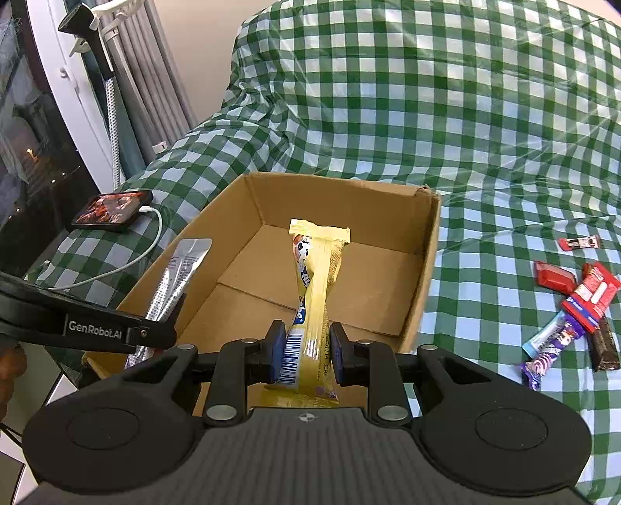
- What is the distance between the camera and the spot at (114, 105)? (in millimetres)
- 577 millimetres.
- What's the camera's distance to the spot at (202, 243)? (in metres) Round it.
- 0.23 metres.
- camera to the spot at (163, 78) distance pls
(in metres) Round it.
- 0.77 metres.
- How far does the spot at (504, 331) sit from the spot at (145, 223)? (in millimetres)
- 497 millimetres.
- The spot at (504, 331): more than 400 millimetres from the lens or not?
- Nope.
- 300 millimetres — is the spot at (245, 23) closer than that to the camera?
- Nope.
